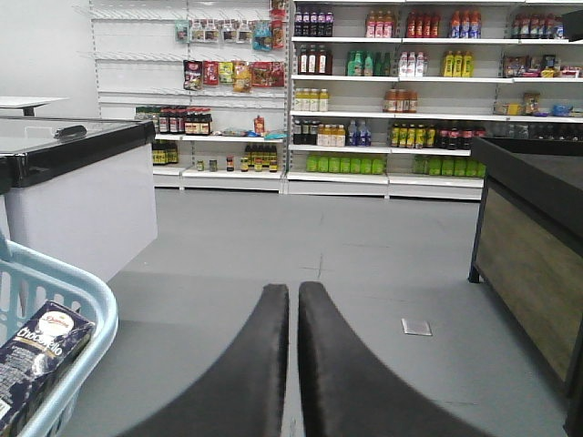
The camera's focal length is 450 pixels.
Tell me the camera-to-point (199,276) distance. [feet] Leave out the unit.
7.7
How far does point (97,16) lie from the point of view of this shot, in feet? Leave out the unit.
13.3
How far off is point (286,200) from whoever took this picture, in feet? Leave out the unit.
12.4
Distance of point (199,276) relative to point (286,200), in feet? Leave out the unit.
5.1
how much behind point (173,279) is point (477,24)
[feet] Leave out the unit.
4.2
